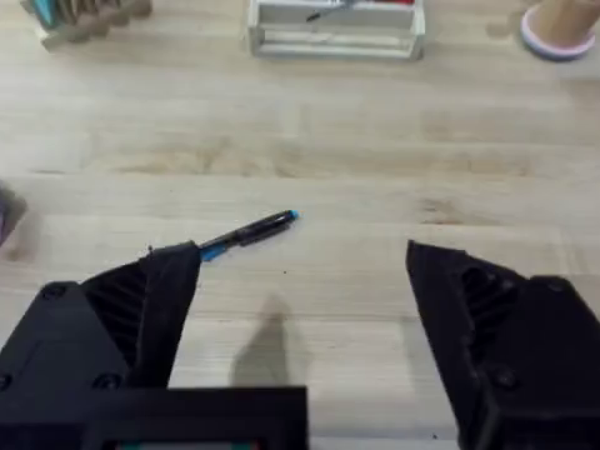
Which one's nearer, pixel x=263, y=291 or pixel x=185, y=134? Return JSON. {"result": "pixel x=263, y=291"}
Could you work out the distance between the pen located at x=245, y=234 and pixel x=574, y=246, in cm? Return JSON. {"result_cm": 29.9}
Where along the depth axis is the pen located at x=245, y=234, counting from the camera, in cm? Return JSON. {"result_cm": 40.4}
In this photo, does pixel x=0, y=248 lie less than 70 centimeters from the point the shot was taken from? Return JSON. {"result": true}
